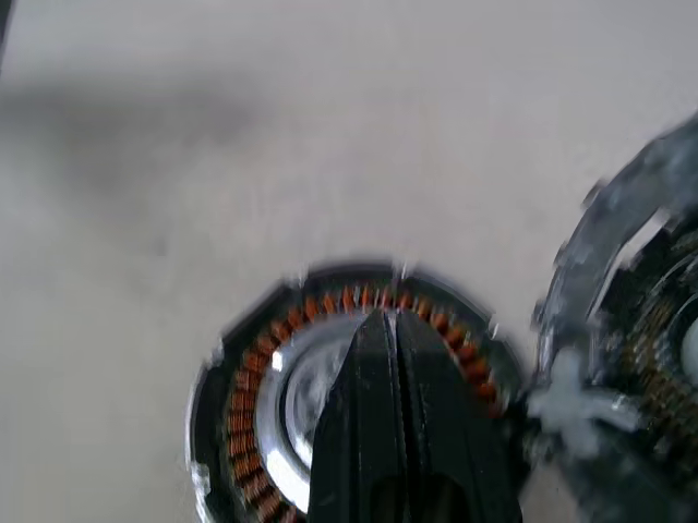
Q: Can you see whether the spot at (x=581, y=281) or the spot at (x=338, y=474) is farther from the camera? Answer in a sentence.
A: Between the spot at (x=581, y=281) and the spot at (x=338, y=474), the object deeper in the scene is the spot at (x=581, y=281).
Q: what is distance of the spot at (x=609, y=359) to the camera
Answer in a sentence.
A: In this image, the depth of the spot at (x=609, y=359) is roughly 103 mm.
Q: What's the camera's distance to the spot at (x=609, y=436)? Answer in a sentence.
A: From where the picture was taken, the spot at (x=609, y=436) is about 97 mm away.
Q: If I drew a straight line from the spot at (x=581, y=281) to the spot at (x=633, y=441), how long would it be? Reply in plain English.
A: Straight-line distance, the spot at (x=581, y=281) to the spot at (x=633, y=441): 38 mm.
